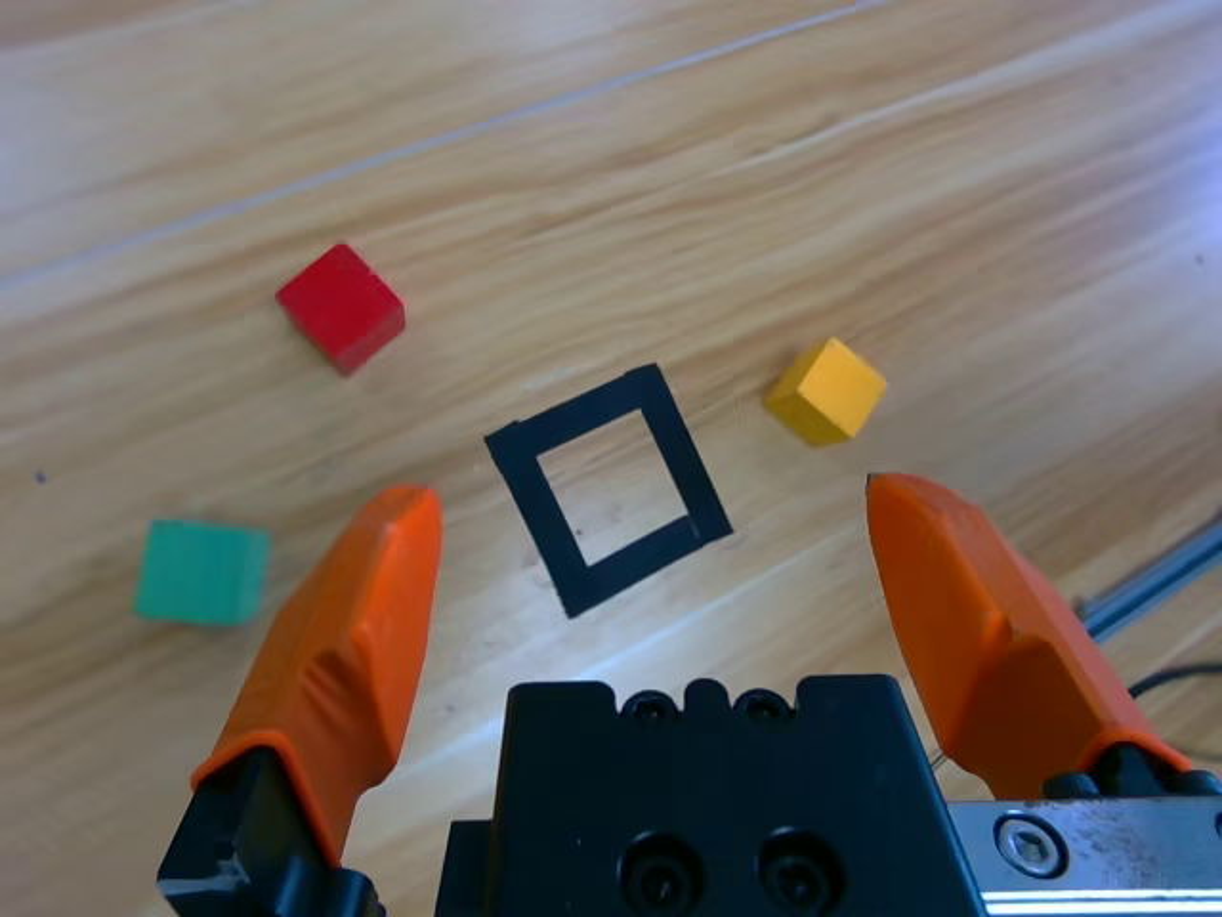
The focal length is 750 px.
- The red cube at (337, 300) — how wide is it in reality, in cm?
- The red cube at (337, 300): about 4.1 cm.
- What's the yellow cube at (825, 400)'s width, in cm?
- Probably around 4.7 cm.
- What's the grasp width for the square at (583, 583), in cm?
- Approximately 9.9 cm.
